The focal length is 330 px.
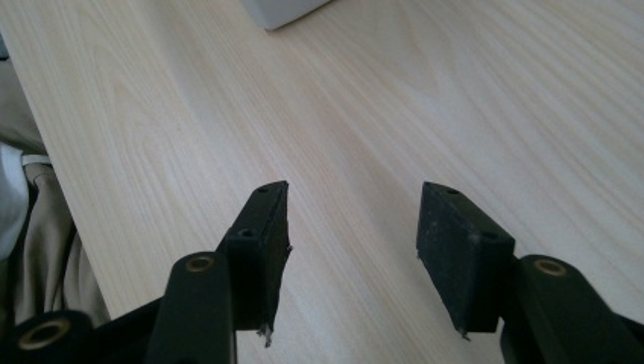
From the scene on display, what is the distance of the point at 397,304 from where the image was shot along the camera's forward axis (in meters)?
0.170

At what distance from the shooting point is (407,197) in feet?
0.593

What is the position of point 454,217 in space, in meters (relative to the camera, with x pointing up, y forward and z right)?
(-0.009, 0.080, 0.032)

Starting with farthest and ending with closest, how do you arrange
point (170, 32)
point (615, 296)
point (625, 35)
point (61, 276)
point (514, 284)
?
1. point (61, 276)
2. point (170, 32)
3. point (625, 35)
4. point (615, 296)
5. point (514, 284)

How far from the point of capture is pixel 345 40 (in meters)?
0.208

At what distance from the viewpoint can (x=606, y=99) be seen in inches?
6.75

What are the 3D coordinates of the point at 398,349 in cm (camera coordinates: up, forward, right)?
(-8.5, 16.6, 3.9)

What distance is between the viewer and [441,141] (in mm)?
184

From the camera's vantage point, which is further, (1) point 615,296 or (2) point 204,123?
(2) point 204,123

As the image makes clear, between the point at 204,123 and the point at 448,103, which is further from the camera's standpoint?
the point at 204,123

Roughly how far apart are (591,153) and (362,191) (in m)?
0.118

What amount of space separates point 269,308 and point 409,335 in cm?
11.6

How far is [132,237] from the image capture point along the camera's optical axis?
0.207m

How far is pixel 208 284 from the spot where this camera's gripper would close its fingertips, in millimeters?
60

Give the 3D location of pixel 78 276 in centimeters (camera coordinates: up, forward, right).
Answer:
(-8.7, 29.9, -22.2)

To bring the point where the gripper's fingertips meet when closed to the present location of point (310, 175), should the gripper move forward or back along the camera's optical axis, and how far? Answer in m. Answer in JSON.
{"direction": "forward", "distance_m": 0.082}

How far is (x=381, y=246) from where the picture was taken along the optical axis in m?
0.178

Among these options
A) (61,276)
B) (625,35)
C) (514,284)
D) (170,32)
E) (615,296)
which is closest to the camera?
(514,284)

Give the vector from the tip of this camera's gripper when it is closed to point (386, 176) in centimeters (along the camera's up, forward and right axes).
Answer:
(0.9, 7.3, 2.8)

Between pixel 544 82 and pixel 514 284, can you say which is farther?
pixel 544 82

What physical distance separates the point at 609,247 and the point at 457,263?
0.439 ft

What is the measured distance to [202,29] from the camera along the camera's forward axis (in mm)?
232

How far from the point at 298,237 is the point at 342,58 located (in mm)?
113

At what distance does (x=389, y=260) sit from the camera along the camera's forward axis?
17.6cm

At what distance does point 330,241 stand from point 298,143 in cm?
6.2

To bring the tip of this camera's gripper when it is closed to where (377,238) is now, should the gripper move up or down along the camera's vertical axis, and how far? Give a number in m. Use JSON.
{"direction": "down", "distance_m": 0.024}

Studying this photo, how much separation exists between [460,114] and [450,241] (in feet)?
0.407
